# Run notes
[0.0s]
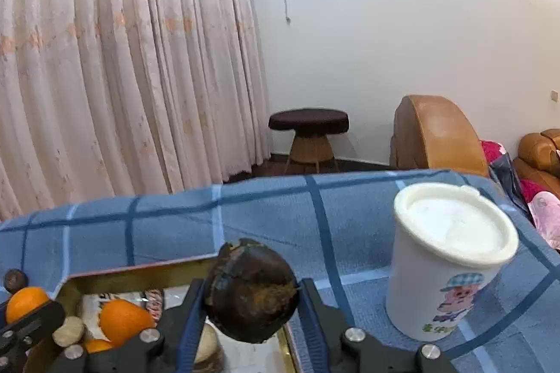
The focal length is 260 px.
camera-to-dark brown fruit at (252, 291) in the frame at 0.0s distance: 0.099 meters
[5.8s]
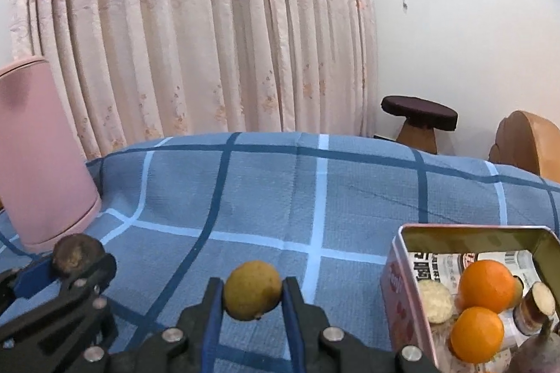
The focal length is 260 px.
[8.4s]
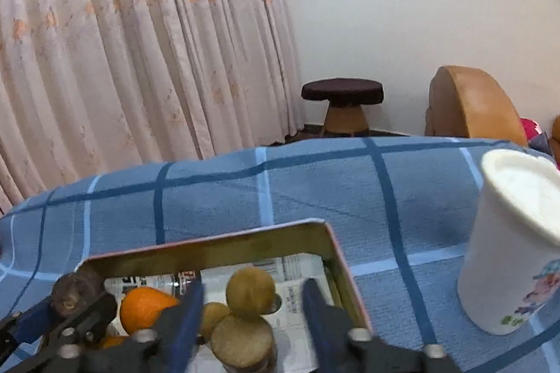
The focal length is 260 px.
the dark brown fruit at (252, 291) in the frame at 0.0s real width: 0.039 meters
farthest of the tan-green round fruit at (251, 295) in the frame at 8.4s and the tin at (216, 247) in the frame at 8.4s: the tin
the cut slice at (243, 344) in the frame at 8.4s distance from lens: 0.124 meters
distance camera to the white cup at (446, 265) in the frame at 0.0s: 0.114 meters
